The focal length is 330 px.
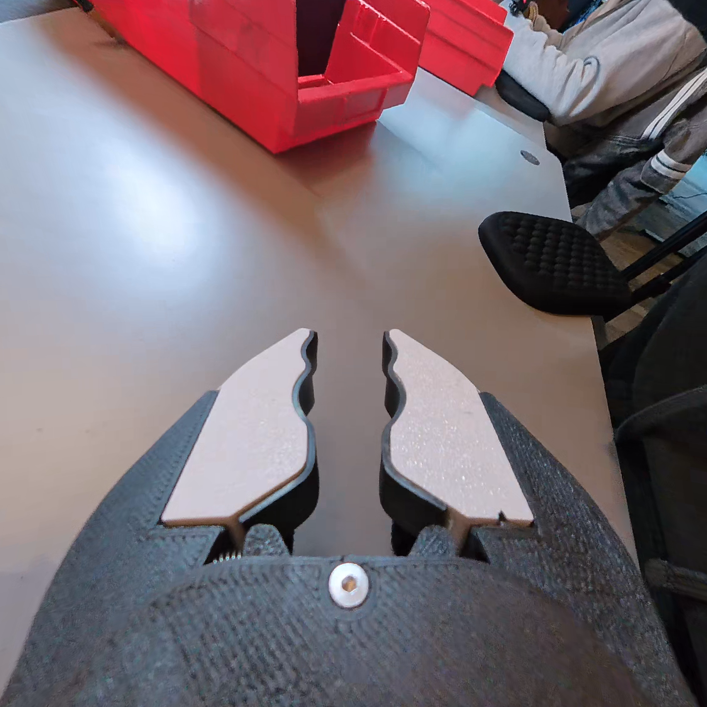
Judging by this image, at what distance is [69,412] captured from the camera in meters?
0.144

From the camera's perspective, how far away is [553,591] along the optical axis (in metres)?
0.053

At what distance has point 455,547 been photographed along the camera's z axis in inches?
2.49

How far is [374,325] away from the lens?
0.233 m

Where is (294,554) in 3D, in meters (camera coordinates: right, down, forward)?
(-0.026, 0.089, 0.147)

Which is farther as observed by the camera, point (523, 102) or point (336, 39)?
point (523, 102)

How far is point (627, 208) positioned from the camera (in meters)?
0.808

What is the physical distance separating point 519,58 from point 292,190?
0.772m

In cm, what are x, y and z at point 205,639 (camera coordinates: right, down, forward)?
(-2.0, 3.8, 4.4)

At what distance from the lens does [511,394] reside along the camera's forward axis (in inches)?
9.67

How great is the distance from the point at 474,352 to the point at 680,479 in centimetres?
15.4

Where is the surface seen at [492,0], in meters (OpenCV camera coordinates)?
(0.295, -0.753, 0.725)

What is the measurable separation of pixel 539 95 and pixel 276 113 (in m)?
0.760

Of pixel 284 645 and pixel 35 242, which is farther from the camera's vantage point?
pixel 35 242

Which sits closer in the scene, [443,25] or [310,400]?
[310,400]

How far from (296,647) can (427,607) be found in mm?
18

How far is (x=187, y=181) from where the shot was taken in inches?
9.47

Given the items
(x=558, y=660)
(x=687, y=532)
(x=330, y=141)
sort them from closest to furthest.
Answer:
(x=558, y=660) < (x=687, y=532) < (x=330, y=141)

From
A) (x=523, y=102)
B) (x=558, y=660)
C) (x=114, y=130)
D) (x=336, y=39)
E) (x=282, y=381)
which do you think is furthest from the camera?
(x=523, y=102)

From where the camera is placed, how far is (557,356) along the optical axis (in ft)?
0.947

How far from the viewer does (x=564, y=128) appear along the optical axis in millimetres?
830

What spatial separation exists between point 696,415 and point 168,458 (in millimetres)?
311

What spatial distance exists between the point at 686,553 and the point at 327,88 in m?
0.408
